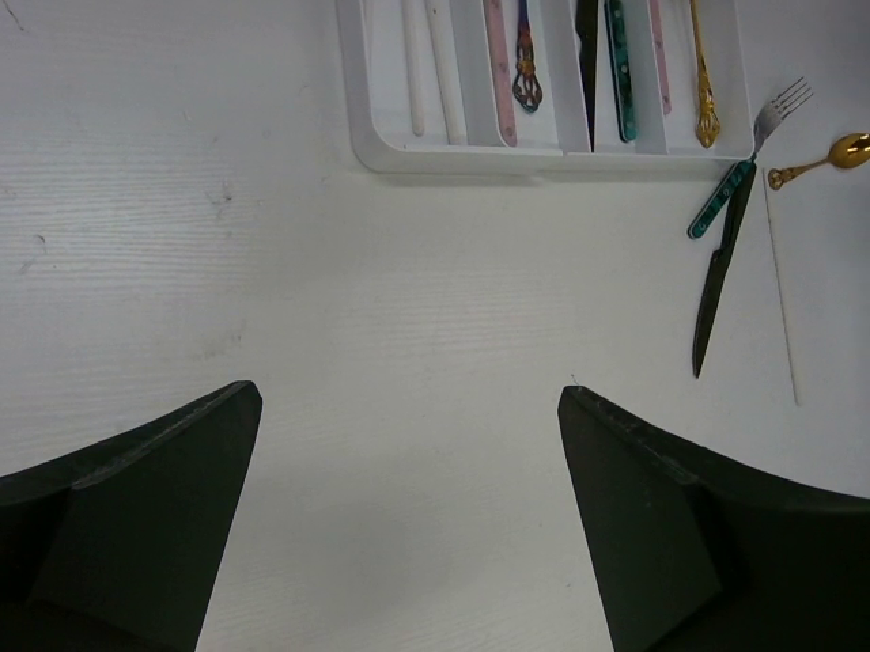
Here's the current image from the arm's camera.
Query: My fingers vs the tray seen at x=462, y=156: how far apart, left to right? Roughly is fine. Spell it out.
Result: Right by twenty-five millimetres
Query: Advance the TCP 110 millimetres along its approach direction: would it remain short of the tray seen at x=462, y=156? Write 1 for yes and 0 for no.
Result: 1
